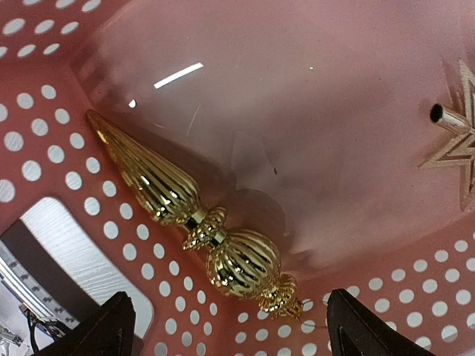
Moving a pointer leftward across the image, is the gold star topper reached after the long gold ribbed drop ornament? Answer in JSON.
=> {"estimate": "no"}
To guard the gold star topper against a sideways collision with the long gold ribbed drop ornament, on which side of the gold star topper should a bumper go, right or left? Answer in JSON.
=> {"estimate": "left"}
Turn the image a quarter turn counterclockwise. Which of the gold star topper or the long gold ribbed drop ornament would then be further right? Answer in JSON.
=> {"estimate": "the long gold ribbed drop ornament"}
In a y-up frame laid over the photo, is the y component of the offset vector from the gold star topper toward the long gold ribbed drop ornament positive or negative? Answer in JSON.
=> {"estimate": "negative"}
